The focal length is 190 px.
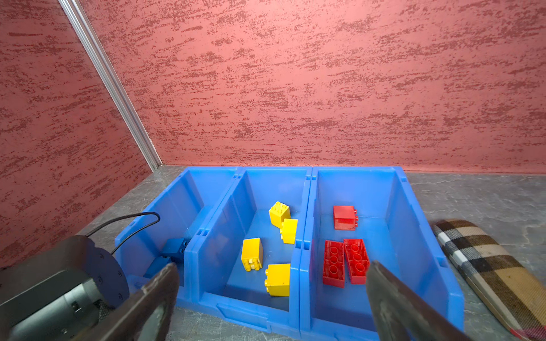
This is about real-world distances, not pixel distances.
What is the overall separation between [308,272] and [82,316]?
20.2 cm

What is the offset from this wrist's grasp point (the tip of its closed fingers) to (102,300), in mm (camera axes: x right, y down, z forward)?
(-131, 49, 57)

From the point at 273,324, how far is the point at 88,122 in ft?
2.429

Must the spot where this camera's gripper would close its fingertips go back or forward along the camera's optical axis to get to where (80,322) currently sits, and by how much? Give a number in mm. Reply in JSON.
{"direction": "forward", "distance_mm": 50}

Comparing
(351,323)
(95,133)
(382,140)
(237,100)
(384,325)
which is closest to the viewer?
(384,325)

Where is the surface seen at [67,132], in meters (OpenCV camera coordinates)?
(-0.582, -0.088, 0.550)

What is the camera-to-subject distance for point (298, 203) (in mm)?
422

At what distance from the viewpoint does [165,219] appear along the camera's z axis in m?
0.394

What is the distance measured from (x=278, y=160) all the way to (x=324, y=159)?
14.4cm

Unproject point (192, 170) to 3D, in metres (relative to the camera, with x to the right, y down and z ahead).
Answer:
(-0.186, 0.012, 0.462)

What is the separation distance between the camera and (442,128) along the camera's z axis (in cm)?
44.2

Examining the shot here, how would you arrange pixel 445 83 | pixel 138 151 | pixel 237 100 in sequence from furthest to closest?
pixel 138 151
pixel 237 100
pixel 445 83

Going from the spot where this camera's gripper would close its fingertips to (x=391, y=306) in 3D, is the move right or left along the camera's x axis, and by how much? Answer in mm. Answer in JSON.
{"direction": "right", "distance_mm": 49}

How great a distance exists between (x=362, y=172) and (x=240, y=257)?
275 millimetres

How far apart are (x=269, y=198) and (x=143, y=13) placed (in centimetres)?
56.2

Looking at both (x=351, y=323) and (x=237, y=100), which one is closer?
(x=351, y=323)

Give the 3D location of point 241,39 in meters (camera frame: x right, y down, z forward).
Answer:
(-0.067, -0.288, 0.465)

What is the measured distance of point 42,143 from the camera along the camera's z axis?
503mm

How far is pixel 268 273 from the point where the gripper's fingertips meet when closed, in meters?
0.236

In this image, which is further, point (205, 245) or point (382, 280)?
point (205, 245)

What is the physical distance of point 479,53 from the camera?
360mm

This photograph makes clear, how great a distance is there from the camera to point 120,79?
0.648 metres

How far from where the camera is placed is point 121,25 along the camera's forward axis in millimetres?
541

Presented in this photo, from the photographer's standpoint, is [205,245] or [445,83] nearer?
[205,245]

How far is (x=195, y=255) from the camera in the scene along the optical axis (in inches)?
10.45

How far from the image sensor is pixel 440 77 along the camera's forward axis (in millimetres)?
394

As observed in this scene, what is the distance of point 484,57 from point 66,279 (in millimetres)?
656
